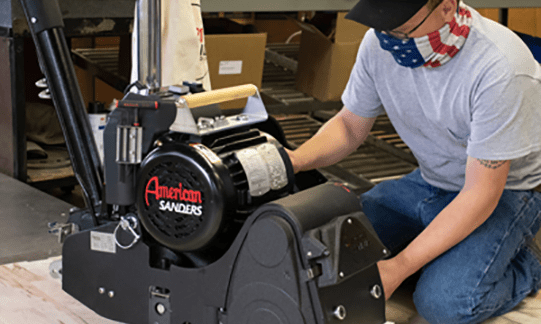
Where along the depth axis is pixel 540,207, counting from the camera? The depth is 2.28 m.
What is the depth value of the eyeglasses? Close to 2.07 m.
Estimate the true distance between the electric motor seen at 208,185 and the eyeglasses seen at 411,31. ~0.54 m
Range to the electric motor? Roughly 1.86 m from the viewpoint.
Find the depth of pixel 491,62. I'd estimate 2.10 m.
What is the depth value of the american flag face mask? Its depth is about 2.10 m.
